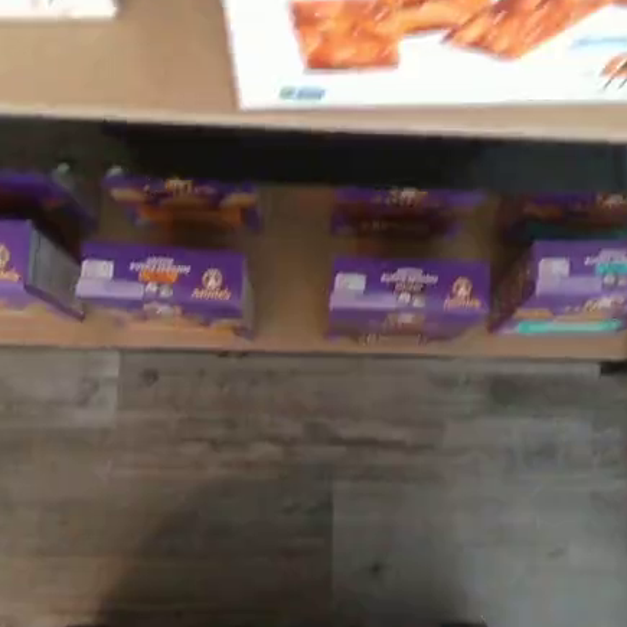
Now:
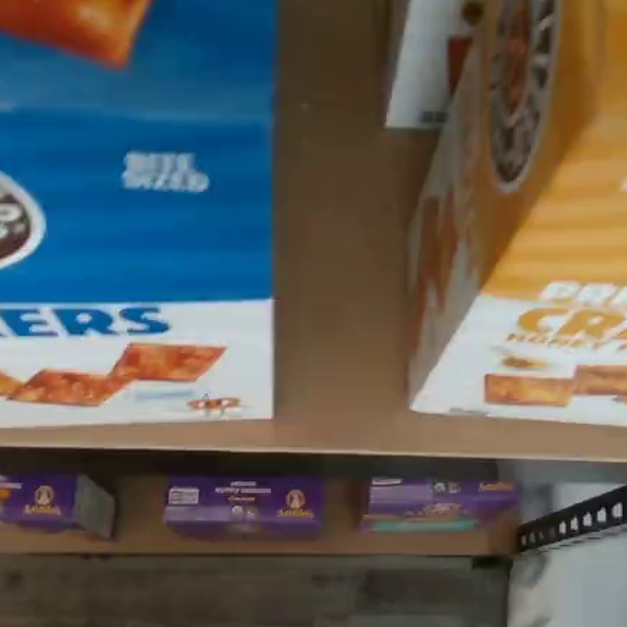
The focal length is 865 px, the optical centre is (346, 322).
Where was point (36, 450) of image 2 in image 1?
[387, 144]
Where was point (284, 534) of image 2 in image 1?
[436, 328]
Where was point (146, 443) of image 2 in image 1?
[516, 131]
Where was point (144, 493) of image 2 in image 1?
[281, 293]
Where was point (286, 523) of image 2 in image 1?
[448, 313]
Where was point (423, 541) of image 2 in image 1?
[558, 344]
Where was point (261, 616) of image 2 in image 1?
[392, 415]
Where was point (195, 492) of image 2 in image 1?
[362, 278]
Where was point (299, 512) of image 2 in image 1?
[465, 300]
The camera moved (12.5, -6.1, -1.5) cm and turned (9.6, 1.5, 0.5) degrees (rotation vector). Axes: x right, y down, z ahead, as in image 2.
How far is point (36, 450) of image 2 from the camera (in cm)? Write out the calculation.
Match in image 1: (387, 144)
Lens distortion: small
Without the rotation = (387, 144) rotated by (-9.6, -1.5, -0.5) degrees = (363, 291)
Shift in x = 363 - 36 = 327 px
Pixels from centre = 363 - 346 = 17 px
Depth = (focal length * move right - pixels from centre * move ahead) / shift = (865 * 12.5 - 17 * (-1.5)) / 327 = (10812.5 - (-25.5)) / 327 = 10838 / 327 = 33.1 cm
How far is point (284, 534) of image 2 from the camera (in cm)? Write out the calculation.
Match in image 1: (436, 328)
Lens distortion: small
Without the rotation = (436, 328) rotated by (-9.6, -1.5, -0.5) degrees = (415, 474)
Shift in x = 415 - 284 = 131 px
Pixels from centre = 415 - 346 = 69 px
Depth = (focal length * move right - pixels from centre * move ahead) / shift = (865 * 12.5 - 69 * (-1.5)) / 131 = (10812.5 - (-103.5)) / 131 = 10916 / 131 = 83.3 cm
